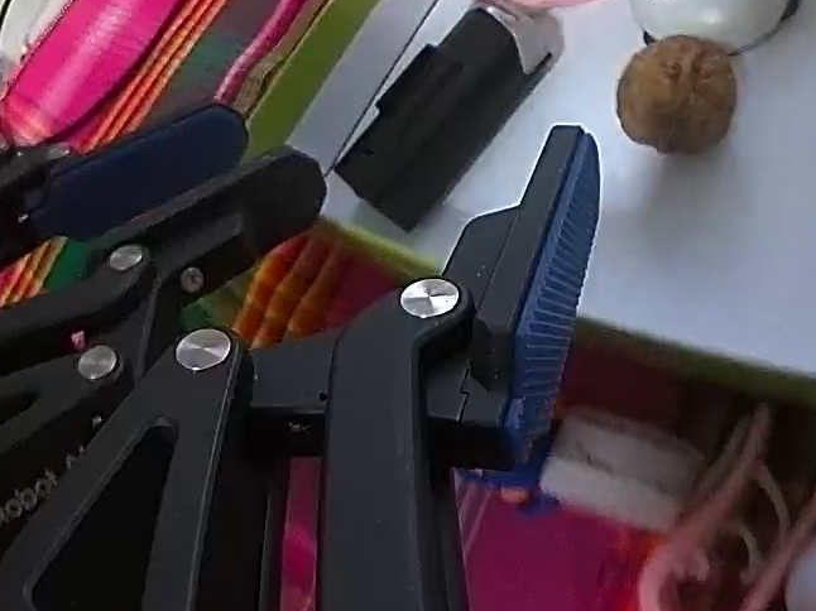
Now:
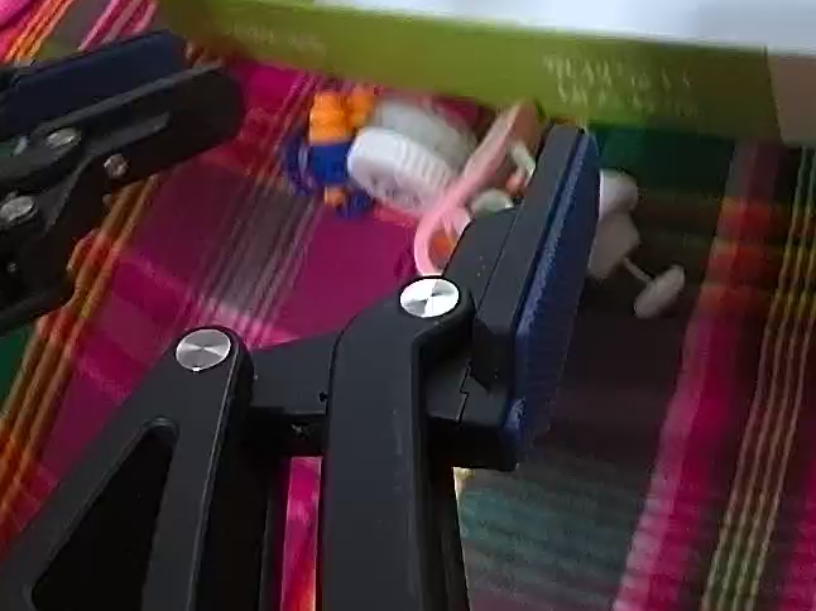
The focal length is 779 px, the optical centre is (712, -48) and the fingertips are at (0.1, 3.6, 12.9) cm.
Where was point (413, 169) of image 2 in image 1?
[631, 510]
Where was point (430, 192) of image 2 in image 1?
[652, 530]
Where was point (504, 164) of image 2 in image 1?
[747, 494]
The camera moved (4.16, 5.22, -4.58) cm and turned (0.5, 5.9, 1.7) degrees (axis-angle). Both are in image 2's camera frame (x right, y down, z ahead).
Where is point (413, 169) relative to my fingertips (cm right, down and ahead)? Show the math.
Match in image 1: (631, 510)
Lens distortion: too large to triangulate
Estimated depth ≈ 15.2 cm
Right of the camera ≈ -6.3 cm
Down from the camera ≈ 4.6 cm
Offset = (right, down, depth) - fingertips = (-6.3, 4.6, 15.2) - (0.1, 3.6, 12.9) = (-6.4, 1.0, 2.3) cm
Between the fingers? no
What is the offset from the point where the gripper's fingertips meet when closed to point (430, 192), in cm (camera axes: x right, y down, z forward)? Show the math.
Match in image 1: (652, 530)
Lens distortion: too large to triangulate
Estimated depth ≈ 15.2 cm
Right of the camera ≈ -6.0 cm
Down from the camera ≈ 5.1 cm
Offset = (right, down, depth) - fingertips = (-6.0, 5.1, 15.2) - (0.1, 3.6, 12.9) = (-6.1, 1.5, 2.3) cm
Between the fingers? no
